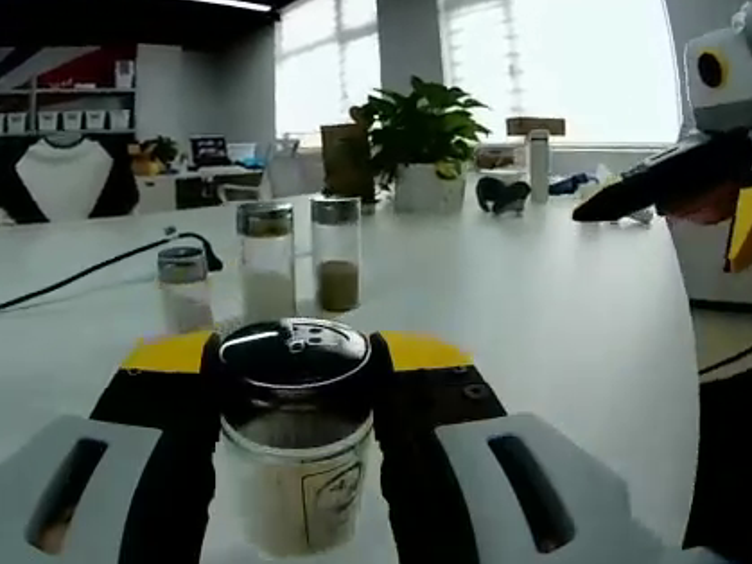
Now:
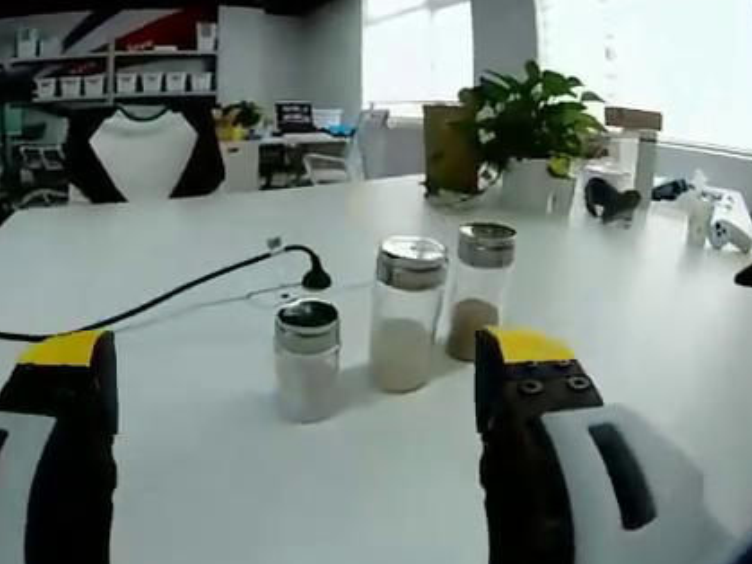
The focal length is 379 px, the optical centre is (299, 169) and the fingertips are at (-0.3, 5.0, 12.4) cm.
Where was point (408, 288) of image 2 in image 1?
[260, 234]
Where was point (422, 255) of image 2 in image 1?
[273, 210]
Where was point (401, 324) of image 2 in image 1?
[267, 276]
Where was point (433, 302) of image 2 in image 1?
[287, 250]
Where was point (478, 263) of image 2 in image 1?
[328, 221]
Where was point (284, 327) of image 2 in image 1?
[161, 261]
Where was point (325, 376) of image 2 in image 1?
[199, 313]
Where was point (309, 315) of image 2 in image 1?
[181, 254]
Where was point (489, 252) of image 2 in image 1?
[334, 209]
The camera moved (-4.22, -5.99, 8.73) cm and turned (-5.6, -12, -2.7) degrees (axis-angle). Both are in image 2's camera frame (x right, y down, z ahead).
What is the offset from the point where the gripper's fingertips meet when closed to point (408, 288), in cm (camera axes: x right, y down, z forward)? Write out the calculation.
Match in image 1: (260, 234)
Lens distortion: too large to triangulate
Depth ≈ 24.9 cm
Right of the camera ≈ 7.7 cm
Down from the camera ≈ 8.3 cm
From the fingertips = (right, down, depth) − fingertips = (7.7, 8.3, 24.9) − (-0.3, 5.0, 12.4) = (8.0, 3.3, 12.5) cm
Is that point where the fingertips would close? no
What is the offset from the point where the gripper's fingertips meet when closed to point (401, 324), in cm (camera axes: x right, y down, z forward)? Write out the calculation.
Match in image 1: (267, 276)
Lens distortion: too large to triangulate
Depth ≈ 25.5 cm
Right of the camera ≈ 7.5 cm
Down from the camera ≈ 11.4 cm
From the fingertips = (right, down, depth) − fingertips = (7.5, 11.4, 25.5) − (-0.3, 5.0, 12.4) = (7.8, 6.4, 13.1) cm
Is that point where the fingertips would close? no
